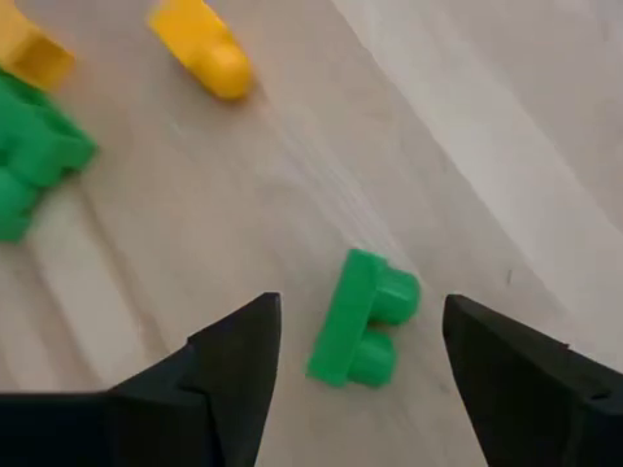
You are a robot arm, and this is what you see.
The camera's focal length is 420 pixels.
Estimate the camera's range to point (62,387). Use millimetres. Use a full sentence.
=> The z-distance from the camera to point (62,387) is 258 mm.
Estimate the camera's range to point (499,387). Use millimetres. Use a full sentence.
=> The z-distance from the camera to point (499,387) is 77 mm.
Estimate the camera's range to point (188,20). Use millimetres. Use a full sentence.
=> The z-distance from the camera to point (188,20) is 233 mm.
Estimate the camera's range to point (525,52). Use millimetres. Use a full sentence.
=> The z-distance from the camera to point (525,52) is 227 mm.
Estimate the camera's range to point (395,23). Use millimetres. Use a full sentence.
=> The z-distance from the camera to point (395,23) is 245 mm.
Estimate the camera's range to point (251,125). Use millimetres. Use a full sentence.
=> The z-distance from the camera to point (251,125) is 255 mm.
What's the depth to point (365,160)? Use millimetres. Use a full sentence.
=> The camera is separated from point (365,160) by 238 mm.
